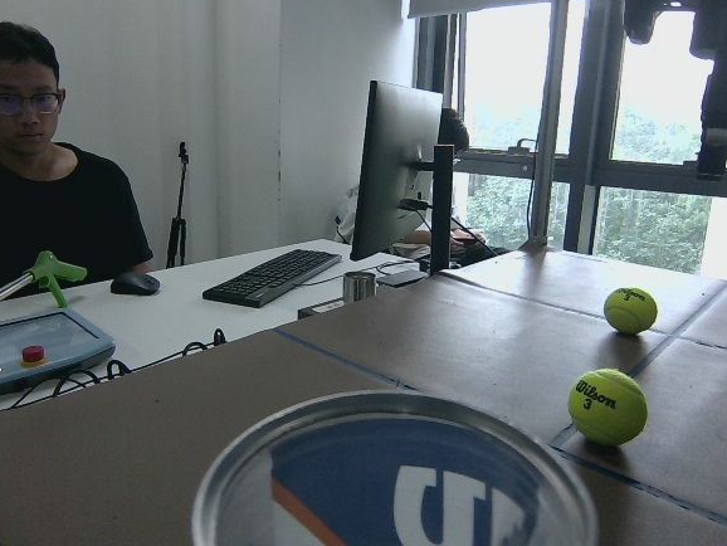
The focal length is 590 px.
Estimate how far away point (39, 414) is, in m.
0.57
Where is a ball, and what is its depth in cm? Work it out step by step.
Location: (608, 408)
Endpoints: (574, 423), (640, 390)
Size in the image = sqrt((640 - 574)^2 + (423 - 390)^2) = 74 px
Actual size ≈ 6.5 cm
Depth = focal length * actual size / size in the image = 590 * 6.5 / 74 = 51.8 cm
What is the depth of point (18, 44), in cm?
120.2
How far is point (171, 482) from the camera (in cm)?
47.2
